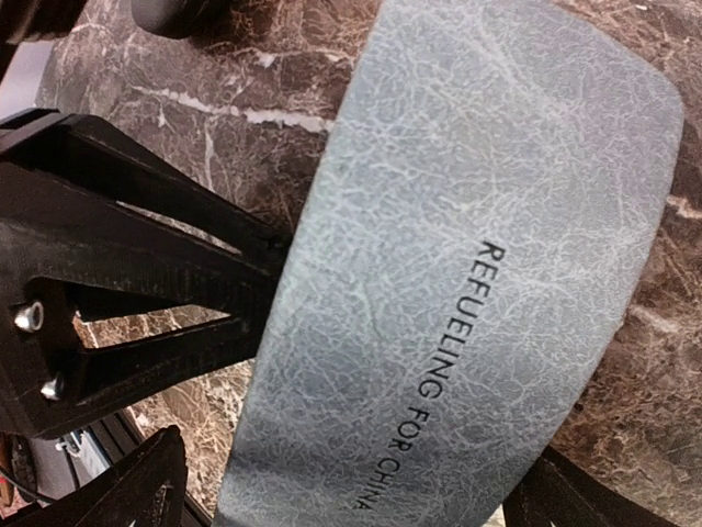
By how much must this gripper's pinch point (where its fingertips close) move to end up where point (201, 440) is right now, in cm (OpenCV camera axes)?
(-7.0, 3.6, 7.2)

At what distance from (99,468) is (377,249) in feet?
1.037

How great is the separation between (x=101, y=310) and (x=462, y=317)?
11.1 centimetres

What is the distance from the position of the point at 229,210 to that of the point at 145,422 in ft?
0.542

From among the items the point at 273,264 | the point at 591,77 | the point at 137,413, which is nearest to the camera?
the point at 591,77

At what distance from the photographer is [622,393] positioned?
8.2 centimetres

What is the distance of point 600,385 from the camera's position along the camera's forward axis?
86 millimetres

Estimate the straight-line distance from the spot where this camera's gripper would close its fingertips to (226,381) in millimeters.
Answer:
77

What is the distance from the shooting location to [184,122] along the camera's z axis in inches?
6.33

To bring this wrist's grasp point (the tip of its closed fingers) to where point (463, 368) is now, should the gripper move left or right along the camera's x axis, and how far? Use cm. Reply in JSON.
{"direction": "right", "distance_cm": 2.2}

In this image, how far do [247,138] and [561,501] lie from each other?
6.11 inches

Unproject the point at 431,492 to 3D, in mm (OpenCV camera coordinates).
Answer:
(20, 50, 71)

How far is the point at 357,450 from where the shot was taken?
0.070 meters

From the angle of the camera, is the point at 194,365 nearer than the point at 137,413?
Yes

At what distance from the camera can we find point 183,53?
6.40 inches

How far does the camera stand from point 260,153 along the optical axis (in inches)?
5.46

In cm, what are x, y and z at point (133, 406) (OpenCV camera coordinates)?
(-12.7, 8.7, 19.6)

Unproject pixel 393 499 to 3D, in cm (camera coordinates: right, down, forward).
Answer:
(1.2, 5.2, 7.2)

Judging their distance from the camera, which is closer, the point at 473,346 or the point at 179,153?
the point at 473,346

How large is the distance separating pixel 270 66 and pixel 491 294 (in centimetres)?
12.5

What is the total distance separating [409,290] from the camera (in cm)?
6.2

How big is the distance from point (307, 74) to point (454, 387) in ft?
0.383

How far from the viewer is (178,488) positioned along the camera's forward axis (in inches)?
3.44

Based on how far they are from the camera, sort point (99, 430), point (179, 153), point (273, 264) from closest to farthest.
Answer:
point (273, 264)
point (179, 153)
point (99, 430)

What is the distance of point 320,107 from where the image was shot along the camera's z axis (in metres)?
0.125

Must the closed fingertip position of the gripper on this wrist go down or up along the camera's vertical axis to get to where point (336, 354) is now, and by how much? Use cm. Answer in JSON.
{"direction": "up", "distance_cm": 3.6}
